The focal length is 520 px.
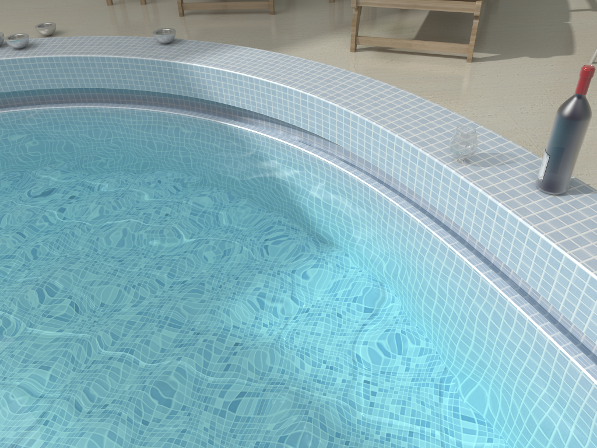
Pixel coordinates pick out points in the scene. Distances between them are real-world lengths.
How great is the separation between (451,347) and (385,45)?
2.03 meters

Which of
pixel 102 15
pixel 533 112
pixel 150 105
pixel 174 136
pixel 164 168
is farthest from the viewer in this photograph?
pixel 102 15

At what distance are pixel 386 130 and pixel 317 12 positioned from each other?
6.68 feet

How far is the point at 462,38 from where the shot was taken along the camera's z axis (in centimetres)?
329

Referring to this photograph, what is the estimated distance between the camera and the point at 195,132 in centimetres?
297

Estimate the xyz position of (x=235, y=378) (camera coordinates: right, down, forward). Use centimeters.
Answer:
(-20, 49, 164)

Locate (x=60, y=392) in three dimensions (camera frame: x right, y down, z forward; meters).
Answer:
(-0.75, 0.53, 1.63)

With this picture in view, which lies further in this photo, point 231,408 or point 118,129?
point 118,129

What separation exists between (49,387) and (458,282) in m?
1.46

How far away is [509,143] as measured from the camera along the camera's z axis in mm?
2073

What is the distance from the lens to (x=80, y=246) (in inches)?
86.4

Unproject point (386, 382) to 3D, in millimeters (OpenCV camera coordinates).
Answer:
(273, 493, 1610)

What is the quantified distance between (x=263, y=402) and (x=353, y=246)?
789 mm

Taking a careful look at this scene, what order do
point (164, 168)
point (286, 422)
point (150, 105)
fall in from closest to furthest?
point (286, 422)
point (164, 168)
point (150, 105)

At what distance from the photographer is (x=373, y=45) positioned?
3.12 meters

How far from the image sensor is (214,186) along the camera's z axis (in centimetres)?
252

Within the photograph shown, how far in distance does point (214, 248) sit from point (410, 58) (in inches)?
67.9

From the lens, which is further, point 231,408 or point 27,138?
point 27,138

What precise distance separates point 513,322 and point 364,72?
66.2 inches

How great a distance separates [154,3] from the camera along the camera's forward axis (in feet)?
13.8

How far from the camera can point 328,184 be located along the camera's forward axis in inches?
98.4

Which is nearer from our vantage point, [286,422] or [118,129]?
[286,422]

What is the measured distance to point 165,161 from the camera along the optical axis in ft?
8.95
